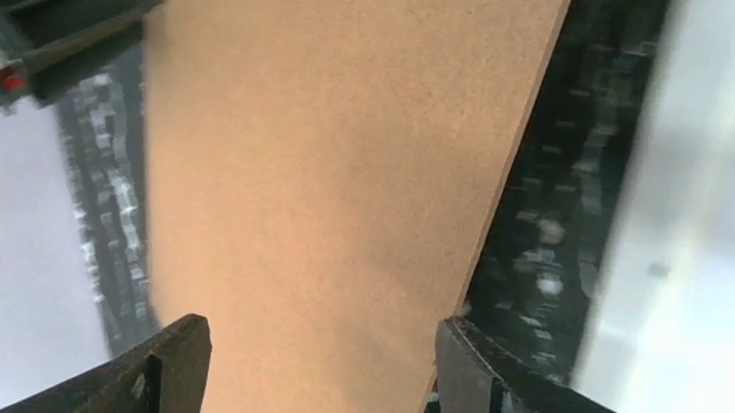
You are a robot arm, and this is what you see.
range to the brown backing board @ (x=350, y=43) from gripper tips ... 5 in
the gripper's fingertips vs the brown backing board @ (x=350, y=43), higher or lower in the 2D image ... lower
